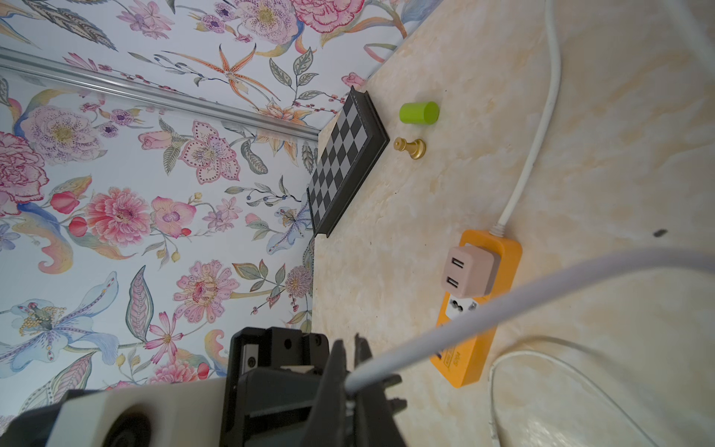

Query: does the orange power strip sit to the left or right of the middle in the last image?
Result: right
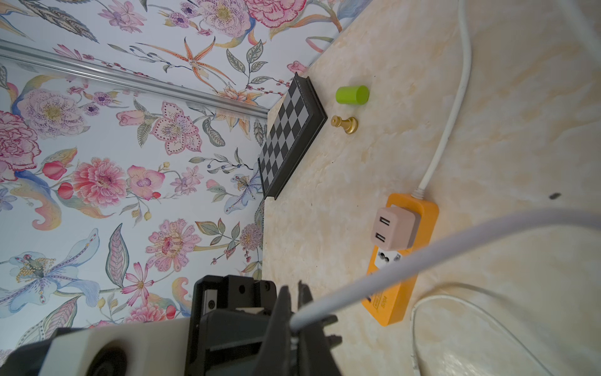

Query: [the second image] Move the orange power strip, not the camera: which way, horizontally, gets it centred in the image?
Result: left
